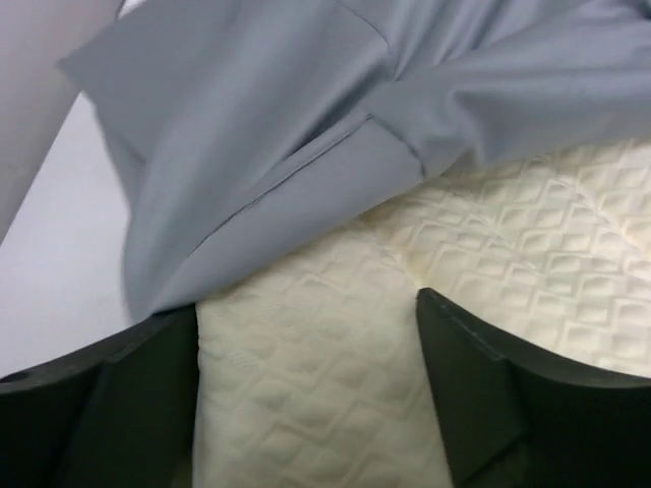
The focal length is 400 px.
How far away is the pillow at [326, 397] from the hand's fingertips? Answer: Close to 4.4 cm.
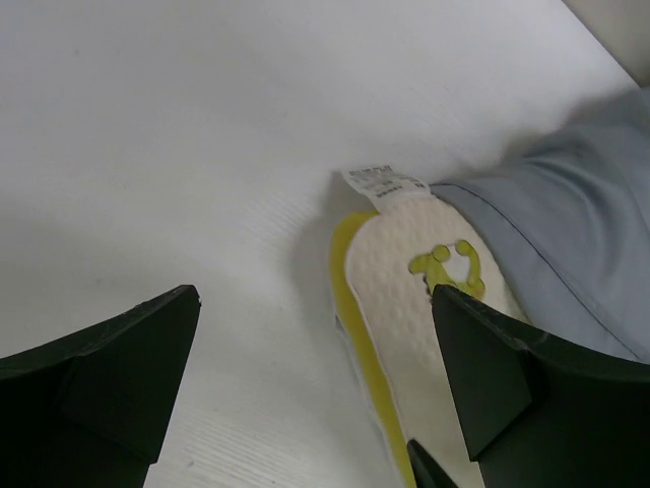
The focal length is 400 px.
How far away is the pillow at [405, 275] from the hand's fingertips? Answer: Close to 13.0 cm.
